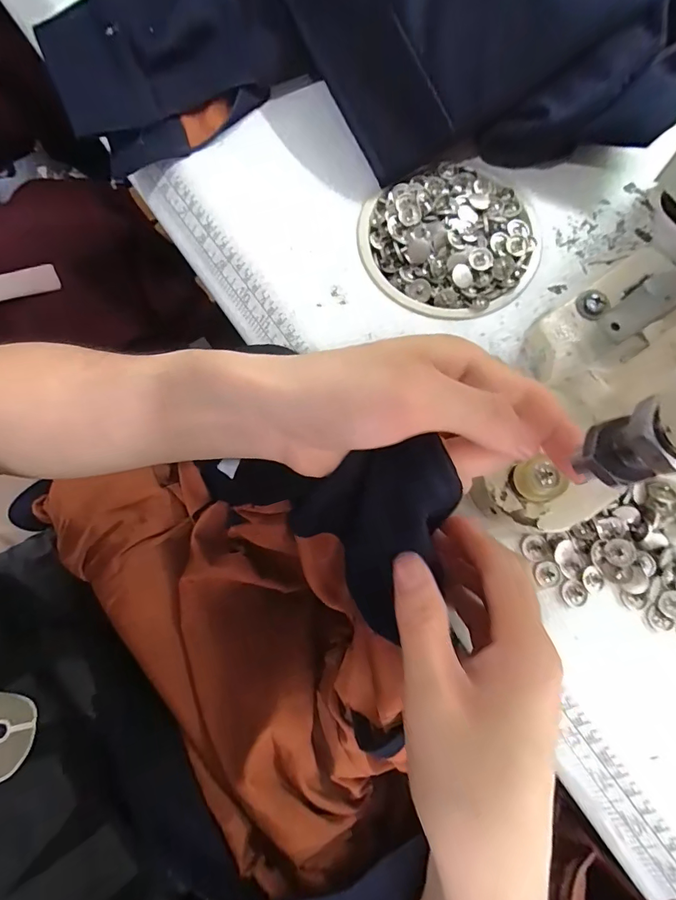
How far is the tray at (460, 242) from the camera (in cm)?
27.9
